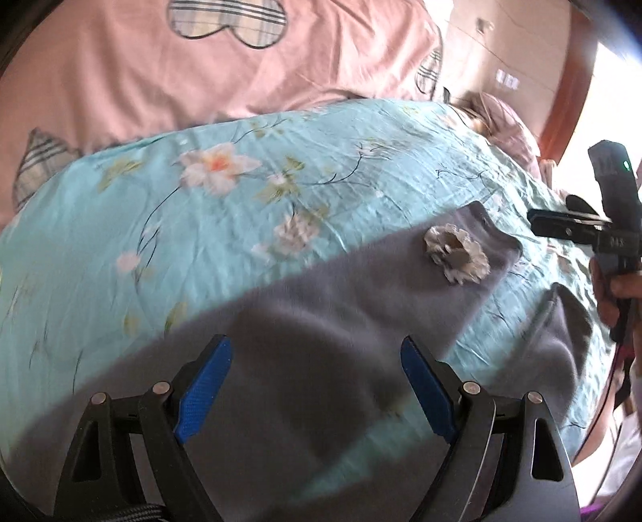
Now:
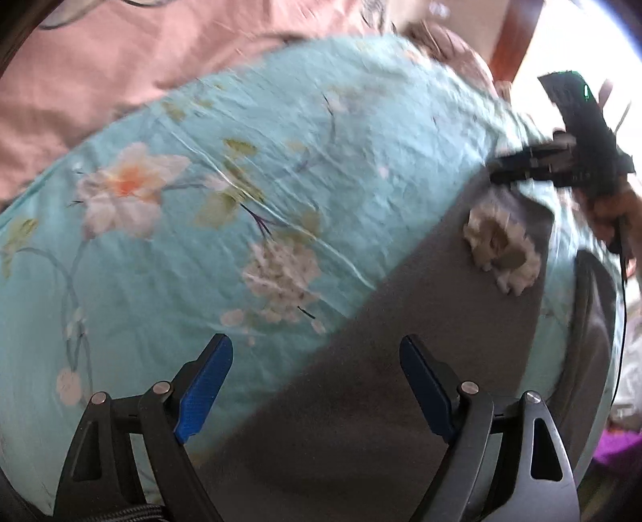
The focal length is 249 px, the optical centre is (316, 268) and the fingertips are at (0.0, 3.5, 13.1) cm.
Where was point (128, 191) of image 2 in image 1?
[216, 169]
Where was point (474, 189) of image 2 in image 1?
[450, 217]
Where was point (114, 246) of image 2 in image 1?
[199, 196]
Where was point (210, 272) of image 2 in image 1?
[256, 223]
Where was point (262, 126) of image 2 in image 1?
[311, 153]
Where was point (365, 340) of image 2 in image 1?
[332, 274]
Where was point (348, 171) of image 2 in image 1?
[356, 190]
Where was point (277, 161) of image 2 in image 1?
[315, 176]
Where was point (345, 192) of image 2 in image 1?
[350, 200]
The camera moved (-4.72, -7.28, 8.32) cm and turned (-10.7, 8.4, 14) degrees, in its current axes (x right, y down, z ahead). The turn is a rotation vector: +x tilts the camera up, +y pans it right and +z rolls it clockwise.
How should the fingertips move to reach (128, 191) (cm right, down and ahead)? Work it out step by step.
In image 1: (216, 169)
Lens distortion: too large to triangulate
Depth by eye ≈ 16.5 cm
Right of the camera ≈ -16.5 cm
Down from the camera ≈ -6.8 cm
Offset = (right, down, depth) − fingertips = (-16.5, -6.8, 16.5) − (0.0, 3.5, 13.1) = (-16.5, -10.3, 3.4) cm
Would closing now pinch that exact spot? no
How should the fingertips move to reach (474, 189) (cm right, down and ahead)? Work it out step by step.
In image 1: (450, 217)
Lens distortion: too large to triangulate
Depth by eye ≈ 18.8 cm
Right of the camera ≈ 14.7 cm
Down from the camera ≈ -7.4 cm
Offset = (right, down, depth) − fingertips = (14.7, -7.4, 18.8) − (0.0, 3.5, 13.1) = (14.7, -10.9, 5.7) cm
Would closing now pinch that exact spot? no
